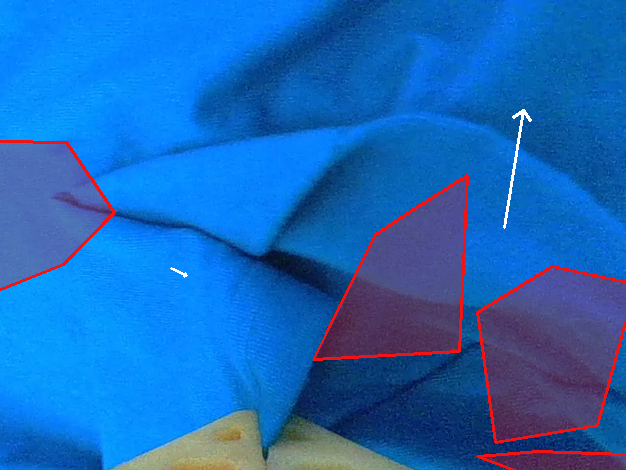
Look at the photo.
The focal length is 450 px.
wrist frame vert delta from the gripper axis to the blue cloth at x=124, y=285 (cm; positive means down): -2.0
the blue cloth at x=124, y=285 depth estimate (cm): 11.1
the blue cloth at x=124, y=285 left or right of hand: left
